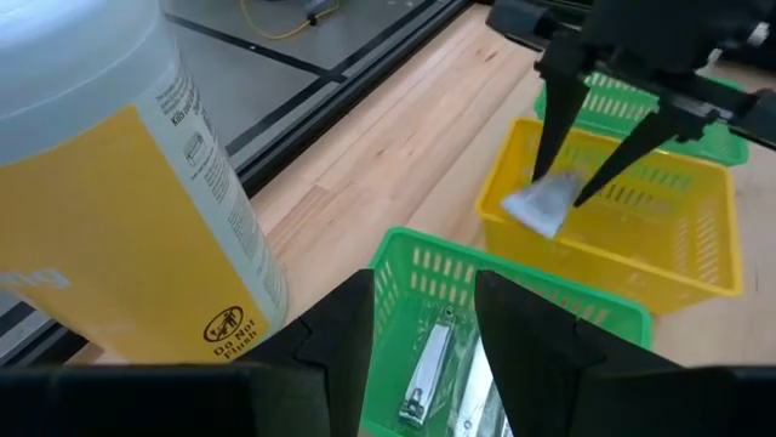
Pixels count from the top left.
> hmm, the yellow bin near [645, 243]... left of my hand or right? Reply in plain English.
To reach the yellow bin near [645, 243], the hand has to go right.
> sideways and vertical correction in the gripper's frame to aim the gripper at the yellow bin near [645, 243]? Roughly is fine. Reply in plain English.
The sideways and vertical offset from the gripper's axis to the yellow bin near [645, 243] is 0.18 meters to the right and 0.06 meters down.
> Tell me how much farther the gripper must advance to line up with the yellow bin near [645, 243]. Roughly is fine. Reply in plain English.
Only counting the approach direction, the yellow bin near [645, 243] is forward of the fingertip plane by 0.18 meters.
